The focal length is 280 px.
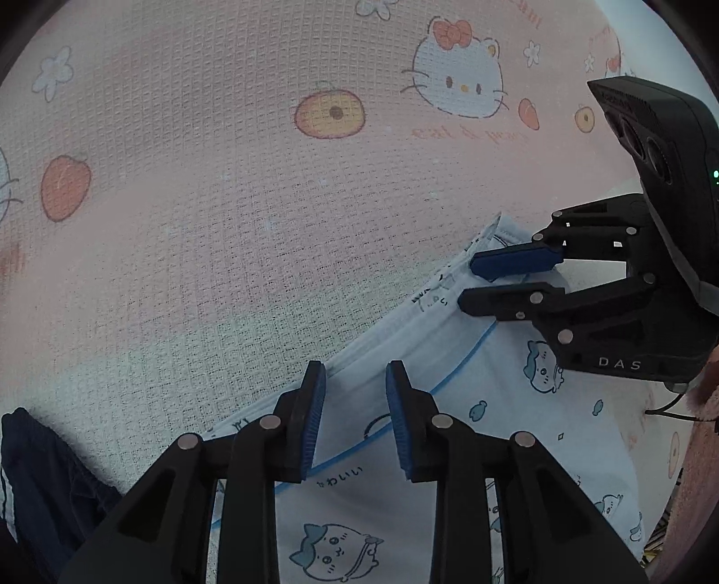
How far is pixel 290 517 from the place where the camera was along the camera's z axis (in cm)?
11.1

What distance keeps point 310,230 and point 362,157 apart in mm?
94

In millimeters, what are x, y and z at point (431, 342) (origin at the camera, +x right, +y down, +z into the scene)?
(42, 25, 152)

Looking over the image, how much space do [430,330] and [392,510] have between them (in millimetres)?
106

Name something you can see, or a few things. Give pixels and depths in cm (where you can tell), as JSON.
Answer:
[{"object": "white garment", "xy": [494, 404], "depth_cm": 14.5}, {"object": "pink blanket", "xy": [225, 180], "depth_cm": 19.4}, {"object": "pink fuzzy sleeve", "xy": [701, 427]}, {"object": "dark navy garment", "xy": [41, 472]}]

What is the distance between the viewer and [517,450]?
0.199ft

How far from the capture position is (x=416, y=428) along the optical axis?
77 mm

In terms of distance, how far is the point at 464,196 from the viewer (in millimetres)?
221

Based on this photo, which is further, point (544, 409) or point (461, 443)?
point (544, 409)

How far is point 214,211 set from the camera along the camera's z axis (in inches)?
7.00

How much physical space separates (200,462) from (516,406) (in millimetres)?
170

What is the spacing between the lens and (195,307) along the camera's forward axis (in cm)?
14.8

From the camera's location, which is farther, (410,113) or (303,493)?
(410,113)

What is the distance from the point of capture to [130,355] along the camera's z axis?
0.418 feet

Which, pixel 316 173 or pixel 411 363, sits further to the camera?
pixel 316 173

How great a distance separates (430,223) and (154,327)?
20.4cm

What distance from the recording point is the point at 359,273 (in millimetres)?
171

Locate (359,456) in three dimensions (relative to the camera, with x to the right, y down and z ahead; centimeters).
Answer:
(0.2, 8.1, 12.7)
